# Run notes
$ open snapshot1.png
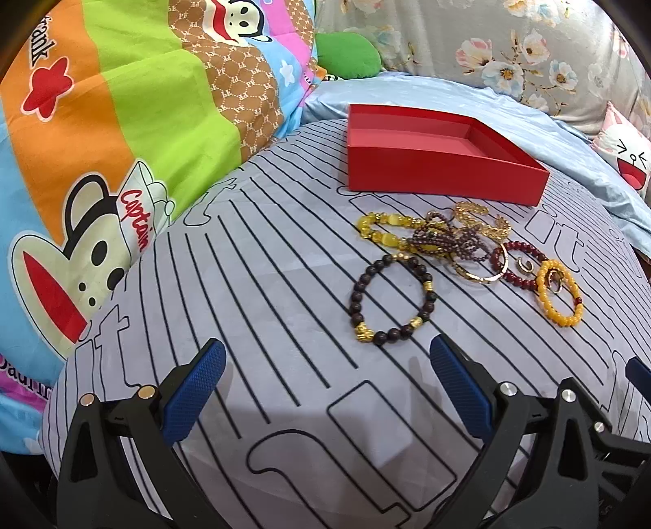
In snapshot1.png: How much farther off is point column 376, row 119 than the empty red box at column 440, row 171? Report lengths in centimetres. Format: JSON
{"result_cm": 17}
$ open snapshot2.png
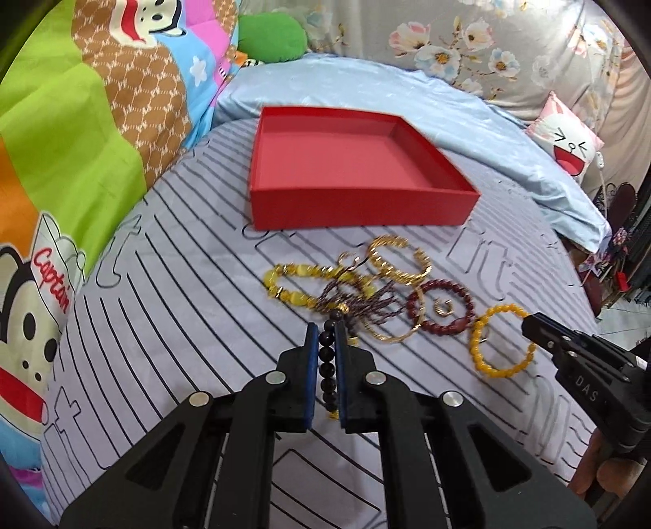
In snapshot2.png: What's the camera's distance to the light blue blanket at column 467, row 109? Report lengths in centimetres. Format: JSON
{"result_cm": 68}
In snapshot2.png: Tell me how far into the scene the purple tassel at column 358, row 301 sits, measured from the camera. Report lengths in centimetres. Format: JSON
{"result_cm": 18}
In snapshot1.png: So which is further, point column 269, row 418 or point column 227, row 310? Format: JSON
{"result": "point column 227, row 310"}
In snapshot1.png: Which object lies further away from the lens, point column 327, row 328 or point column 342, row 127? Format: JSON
{"result": "point column 342, row 127"}
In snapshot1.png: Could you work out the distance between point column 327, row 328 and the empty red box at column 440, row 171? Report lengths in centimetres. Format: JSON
{"result_cm": 18}
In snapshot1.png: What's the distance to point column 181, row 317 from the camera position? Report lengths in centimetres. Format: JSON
{"result_cm": 15}
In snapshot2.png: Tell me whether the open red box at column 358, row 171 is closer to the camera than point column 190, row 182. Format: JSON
{"result": false}
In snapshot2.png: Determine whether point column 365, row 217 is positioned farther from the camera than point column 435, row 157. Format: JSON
{"result": false}
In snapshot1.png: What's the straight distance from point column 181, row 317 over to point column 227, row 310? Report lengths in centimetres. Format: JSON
{"result_cm": 4}
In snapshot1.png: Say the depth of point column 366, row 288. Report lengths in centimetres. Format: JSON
{"result_cm": 17}
